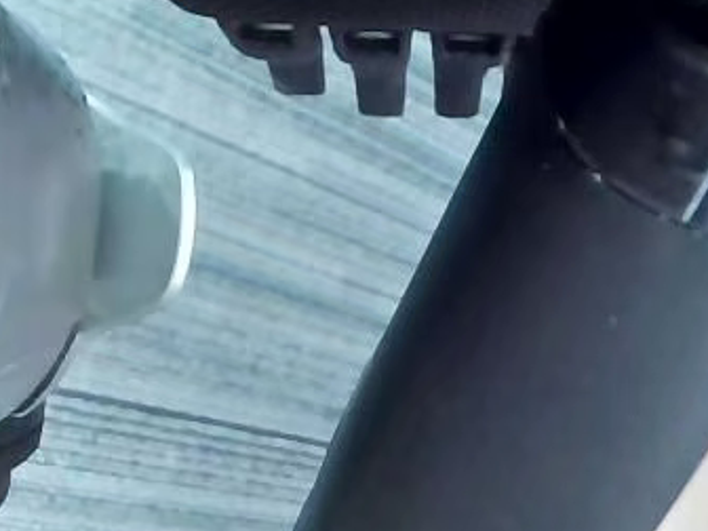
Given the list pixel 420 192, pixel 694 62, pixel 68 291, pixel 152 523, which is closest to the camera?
pixel 694 62

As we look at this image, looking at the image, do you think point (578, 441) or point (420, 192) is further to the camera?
point (420, 192)

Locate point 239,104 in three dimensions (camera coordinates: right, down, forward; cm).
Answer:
(-8.4, -12.1, 49.2)

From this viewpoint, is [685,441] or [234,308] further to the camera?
[234,308]

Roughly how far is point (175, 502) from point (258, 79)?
304 mm

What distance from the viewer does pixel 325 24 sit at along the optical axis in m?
0.089

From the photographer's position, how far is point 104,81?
0.457 meters

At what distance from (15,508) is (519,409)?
45.2 centimetres

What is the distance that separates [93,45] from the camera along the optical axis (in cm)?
45.5

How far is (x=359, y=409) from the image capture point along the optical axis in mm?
64

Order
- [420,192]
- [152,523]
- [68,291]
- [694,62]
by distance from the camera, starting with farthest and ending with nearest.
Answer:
[420,192] → [152,523] → [68,291] → [694,62]

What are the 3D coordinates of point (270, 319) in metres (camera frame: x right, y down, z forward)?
(-0.059, 0.039, 0.497)

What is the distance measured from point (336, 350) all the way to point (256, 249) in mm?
101

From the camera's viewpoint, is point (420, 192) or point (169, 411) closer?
point (169, 411)

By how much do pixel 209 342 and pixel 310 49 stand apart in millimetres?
364

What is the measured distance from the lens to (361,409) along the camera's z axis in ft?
0.208

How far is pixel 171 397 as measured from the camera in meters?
0.468

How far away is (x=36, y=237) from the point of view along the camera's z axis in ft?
0.399

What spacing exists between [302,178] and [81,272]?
1.226 ft

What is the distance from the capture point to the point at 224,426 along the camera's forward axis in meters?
0.481

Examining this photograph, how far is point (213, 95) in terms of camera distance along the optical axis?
485mm

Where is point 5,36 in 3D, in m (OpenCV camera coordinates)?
(-0.054, -0.037, 0.111)

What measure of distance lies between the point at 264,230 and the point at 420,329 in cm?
44.7
